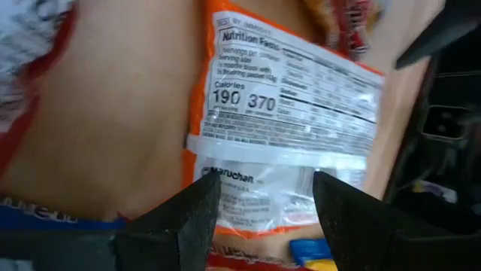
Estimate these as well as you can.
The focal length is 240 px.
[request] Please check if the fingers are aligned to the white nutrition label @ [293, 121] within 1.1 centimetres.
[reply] no
